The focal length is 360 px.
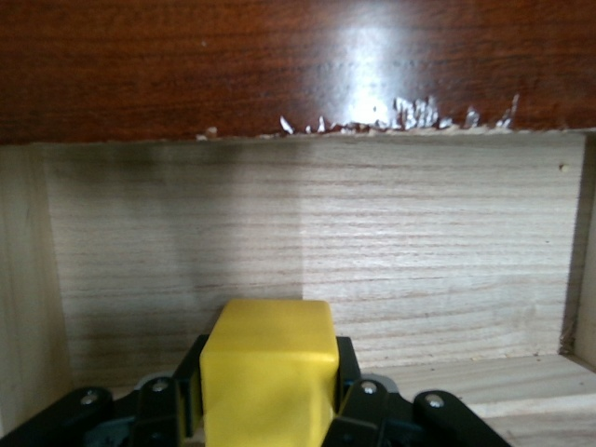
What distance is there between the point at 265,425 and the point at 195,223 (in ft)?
0.343

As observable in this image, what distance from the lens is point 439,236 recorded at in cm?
20.5

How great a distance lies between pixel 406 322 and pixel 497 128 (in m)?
0.134

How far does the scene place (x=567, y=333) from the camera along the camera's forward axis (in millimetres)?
225

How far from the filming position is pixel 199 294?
0.197 meters

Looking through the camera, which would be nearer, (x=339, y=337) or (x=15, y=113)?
(x=15, y=113)

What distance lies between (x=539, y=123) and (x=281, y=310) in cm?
11.9

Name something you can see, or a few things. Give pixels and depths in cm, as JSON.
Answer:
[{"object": "pale wood floor", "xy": [391, 261], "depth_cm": 20.5}, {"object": "block", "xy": [270, 372], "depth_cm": 12.6}]

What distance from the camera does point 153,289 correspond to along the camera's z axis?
19.4 centimetres

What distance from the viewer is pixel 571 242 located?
0.215m

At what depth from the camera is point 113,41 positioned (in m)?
0.096

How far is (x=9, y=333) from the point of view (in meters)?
0.152

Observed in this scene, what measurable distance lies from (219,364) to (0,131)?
3.74 inches

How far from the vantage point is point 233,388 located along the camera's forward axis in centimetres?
12.7

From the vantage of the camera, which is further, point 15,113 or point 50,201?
point 50,201

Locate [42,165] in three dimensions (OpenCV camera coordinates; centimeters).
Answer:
(-12.8, -3.0, 17.7)

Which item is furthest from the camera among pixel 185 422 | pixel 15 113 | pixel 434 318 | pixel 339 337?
pixel 434 318

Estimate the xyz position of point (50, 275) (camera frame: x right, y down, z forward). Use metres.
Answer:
(-0.126, 0.025, 0.181)
